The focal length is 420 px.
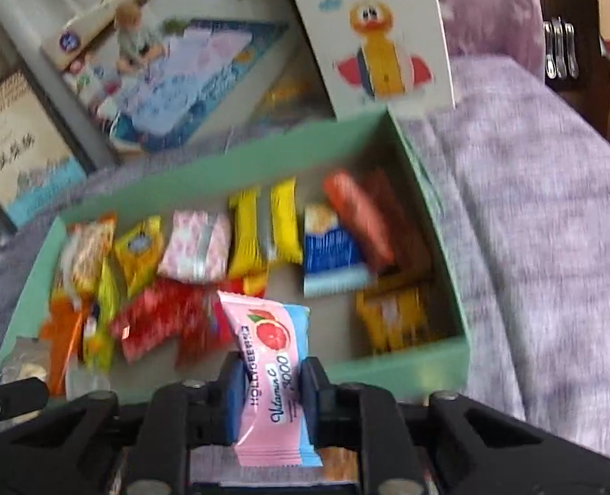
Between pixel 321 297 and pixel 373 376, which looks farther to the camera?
pixel 321 297

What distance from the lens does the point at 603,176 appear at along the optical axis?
0.311 meters

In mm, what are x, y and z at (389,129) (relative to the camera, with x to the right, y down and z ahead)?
(78, -106, 372)

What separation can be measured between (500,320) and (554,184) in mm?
146

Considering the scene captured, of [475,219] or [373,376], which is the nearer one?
[373,376]

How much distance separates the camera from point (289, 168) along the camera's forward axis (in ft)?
1.320

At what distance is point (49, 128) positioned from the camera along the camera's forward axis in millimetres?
525

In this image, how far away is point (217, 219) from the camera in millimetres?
396

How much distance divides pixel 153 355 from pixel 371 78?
1.141 feet

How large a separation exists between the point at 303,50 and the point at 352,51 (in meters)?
0.090

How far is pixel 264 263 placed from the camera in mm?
334

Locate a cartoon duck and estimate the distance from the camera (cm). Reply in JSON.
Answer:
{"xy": [372, 9], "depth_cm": 36.6}

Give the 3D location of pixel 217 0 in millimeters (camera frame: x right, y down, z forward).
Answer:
(-94, -281, 418)

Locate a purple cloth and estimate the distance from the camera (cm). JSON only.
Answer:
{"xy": [574, 240], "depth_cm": 28.0}

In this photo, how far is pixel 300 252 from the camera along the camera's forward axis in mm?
332

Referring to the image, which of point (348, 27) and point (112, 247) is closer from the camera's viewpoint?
point (348, 27)

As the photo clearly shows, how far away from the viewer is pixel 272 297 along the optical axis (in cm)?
33.1

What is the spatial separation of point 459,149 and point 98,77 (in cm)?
43.7

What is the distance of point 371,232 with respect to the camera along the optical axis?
30.9 cm
